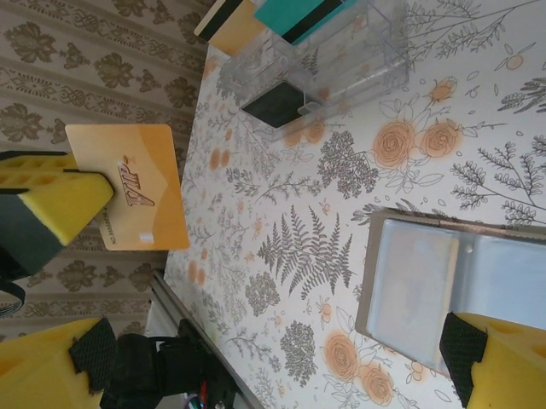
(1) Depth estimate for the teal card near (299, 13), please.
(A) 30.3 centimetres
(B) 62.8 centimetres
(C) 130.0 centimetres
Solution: A
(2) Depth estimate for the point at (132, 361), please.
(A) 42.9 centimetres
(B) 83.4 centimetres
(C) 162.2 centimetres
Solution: A
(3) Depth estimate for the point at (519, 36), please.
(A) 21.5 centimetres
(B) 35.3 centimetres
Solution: A
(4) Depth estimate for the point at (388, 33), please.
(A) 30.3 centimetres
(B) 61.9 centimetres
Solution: A
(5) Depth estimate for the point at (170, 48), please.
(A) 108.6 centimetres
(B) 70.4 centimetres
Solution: B
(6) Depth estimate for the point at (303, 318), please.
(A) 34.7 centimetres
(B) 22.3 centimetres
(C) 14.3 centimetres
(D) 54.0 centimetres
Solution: A
